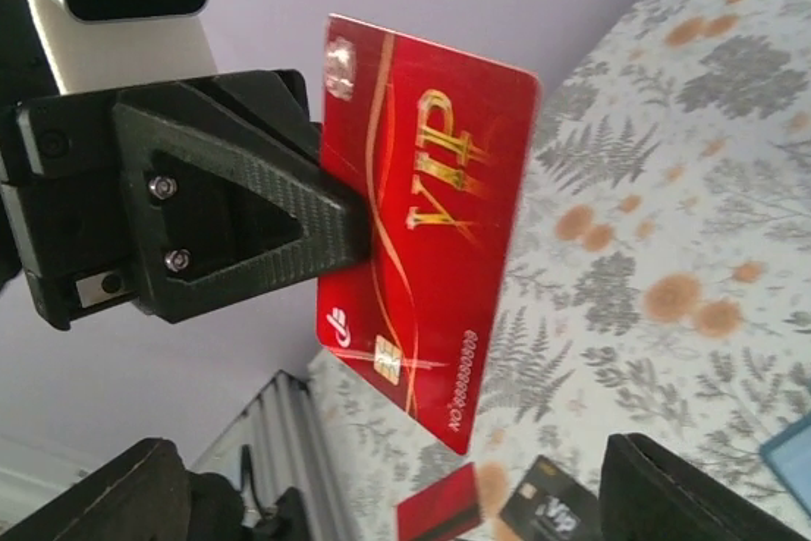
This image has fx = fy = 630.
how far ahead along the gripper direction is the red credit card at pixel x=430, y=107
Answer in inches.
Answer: ~1.8 in
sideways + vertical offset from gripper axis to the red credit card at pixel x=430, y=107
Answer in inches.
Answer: right by 0.2 in, then up by 1.7 in
